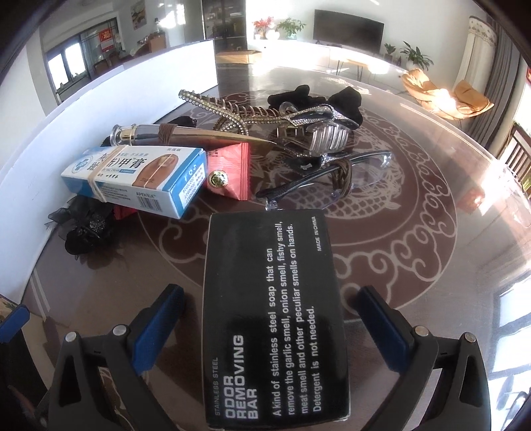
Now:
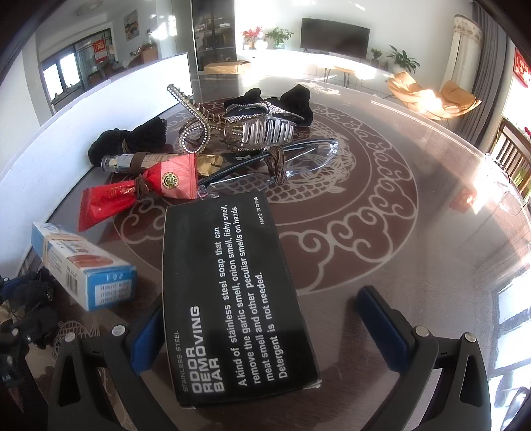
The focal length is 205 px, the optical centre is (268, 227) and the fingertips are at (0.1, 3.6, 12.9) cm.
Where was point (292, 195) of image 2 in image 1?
[355, 210]
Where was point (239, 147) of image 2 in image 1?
[298, 152]
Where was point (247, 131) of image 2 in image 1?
[315, 138]
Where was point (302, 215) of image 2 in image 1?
[368, 234]
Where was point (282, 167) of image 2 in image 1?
[349, 181]
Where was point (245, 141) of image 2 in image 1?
[310, 148]
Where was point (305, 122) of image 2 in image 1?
[353, 127]
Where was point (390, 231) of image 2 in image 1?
[438, 250]
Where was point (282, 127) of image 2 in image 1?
[340, 134]
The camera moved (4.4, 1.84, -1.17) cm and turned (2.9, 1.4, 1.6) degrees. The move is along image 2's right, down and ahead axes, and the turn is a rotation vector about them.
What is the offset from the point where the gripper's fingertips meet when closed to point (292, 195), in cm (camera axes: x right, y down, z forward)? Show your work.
Match in image 1: (355, 210)
Lens distortion: too large to triangulate
Estimated depth ≈ 16.0 cm
Right of the camera = (x - centre x) * depth / focal length = (292 - 268) * 16.0 / 205 = 1.9 cm
Down from the camera = (y - centre y) * depth / focal length = (195 - 227) * 16.0 / 205 = -2.5 cm
From the fingertips = (right, down, depth) - fingertips = (1.9, -2.5, 16.0) - (0.1, 3.6, 12.9) = (1.8, -6.1, 3.1) cm
Would closing now pinch that exact spot? no
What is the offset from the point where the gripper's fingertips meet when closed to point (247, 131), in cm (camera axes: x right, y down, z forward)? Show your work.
Match in image 1: (315, 138)
Lens distortion: too large to triangulate
Estimated depth ≈ 14.7 cm
Right of the camera ≈ -1.7 cm
Down from the camera ≈ -7.5 cm
From the fingertips = (right, down, depth) - fingertips = (-1.7, -7.5, 14.7) - (0.1, 3.6, 12.9) = (-1.8, -11.1, 1.8) cm
Would closing now pinch that exact spot? no
